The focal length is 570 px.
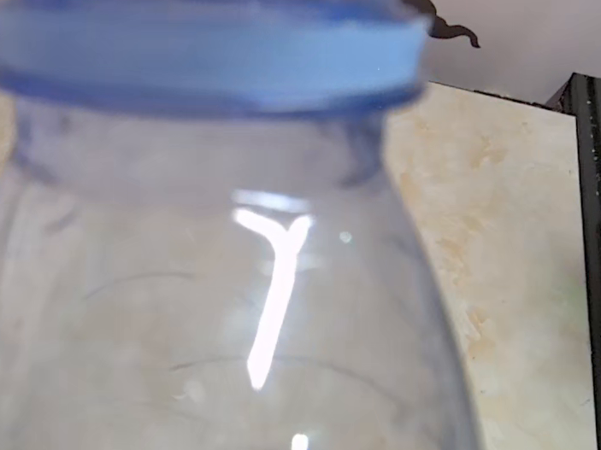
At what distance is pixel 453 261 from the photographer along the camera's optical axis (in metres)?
0.491

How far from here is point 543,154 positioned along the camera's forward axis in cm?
60.1

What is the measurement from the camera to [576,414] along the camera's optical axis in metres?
0.420

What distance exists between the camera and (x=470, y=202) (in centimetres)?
54.1

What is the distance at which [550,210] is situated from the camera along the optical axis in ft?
1.805

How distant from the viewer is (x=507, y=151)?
599 millimetres

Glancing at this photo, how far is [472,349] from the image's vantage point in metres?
0.440

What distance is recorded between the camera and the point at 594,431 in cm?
41.6

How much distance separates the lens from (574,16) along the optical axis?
26.48 inches

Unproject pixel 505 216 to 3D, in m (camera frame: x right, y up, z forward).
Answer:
(0.164, 0.010, 0.537)

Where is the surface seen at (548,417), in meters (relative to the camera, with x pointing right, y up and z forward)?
(0.148, -0.111, 0.415)
